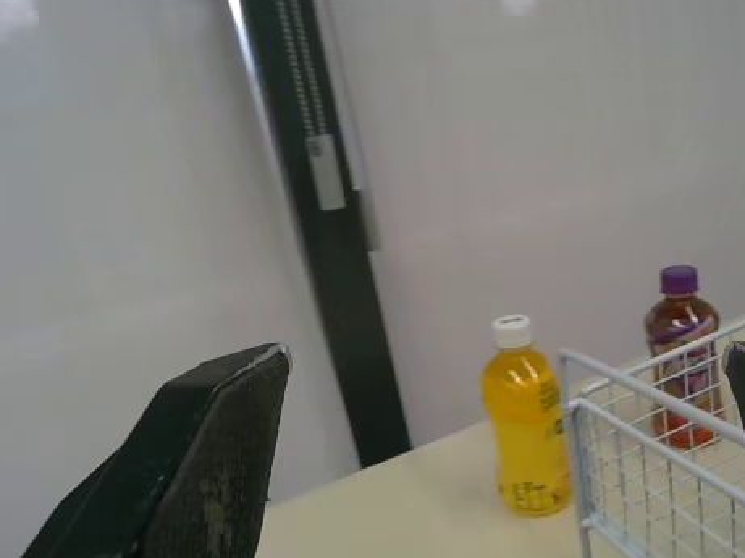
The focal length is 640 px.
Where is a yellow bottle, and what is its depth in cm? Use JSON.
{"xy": [519, 382], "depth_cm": 46.5}
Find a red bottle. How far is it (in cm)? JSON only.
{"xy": [684, 317], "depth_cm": 51.1}
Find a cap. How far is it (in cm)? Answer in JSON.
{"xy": [511, 332], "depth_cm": 46.7}
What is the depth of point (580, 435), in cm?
23.9
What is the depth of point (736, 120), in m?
0.831
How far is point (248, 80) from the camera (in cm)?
60.7
